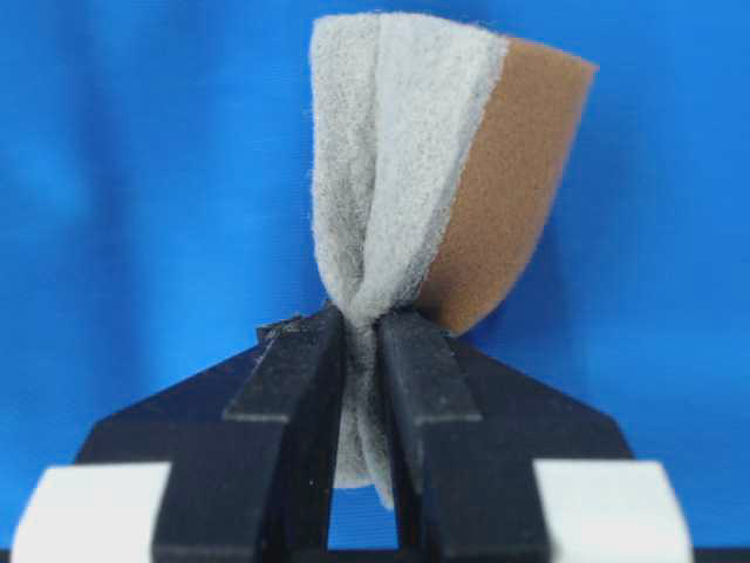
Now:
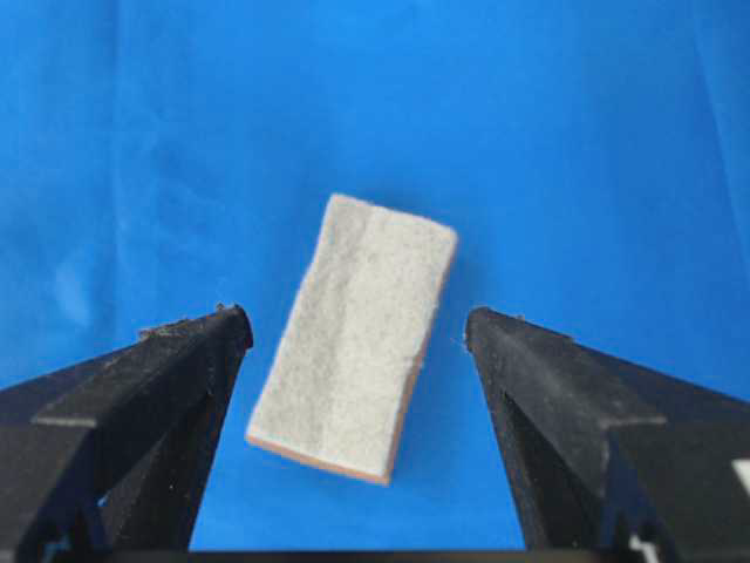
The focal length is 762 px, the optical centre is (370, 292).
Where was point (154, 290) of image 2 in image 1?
[296, 131]
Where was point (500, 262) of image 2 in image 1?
out of view
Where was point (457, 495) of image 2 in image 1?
out of view
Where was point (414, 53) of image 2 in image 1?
out of view
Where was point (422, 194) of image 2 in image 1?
out of view
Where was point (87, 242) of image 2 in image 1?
[178, 46]
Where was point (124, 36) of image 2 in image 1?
out of view
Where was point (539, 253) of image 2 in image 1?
out of view
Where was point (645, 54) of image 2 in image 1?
out of view
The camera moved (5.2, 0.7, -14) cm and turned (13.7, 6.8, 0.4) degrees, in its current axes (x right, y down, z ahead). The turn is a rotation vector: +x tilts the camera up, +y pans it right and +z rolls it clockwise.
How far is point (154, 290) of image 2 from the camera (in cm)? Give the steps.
Same point in image 1: (296, 131)
Lens distortion: small
Without the rotation = (296, 131) rotated by (-13.7, -6.8, -0.4) degrees = (205, 315)
Disparity in x = 205 - 154 = 51 px
Pixels from centre = 205 - 370 = -165 px
Depth = (focal length · move right - pixels from centre · move ahead) / disparity = (762 · 5.2 - (-165) · (-14)) / 51 = (3962.4 - 2310) / 51 = 1652.4 / 51 = 32.4 cm
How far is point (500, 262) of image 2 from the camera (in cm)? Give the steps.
Same point in image 1: out of view, so can't triangulate
Estimated depth ≈ 33.9 cm
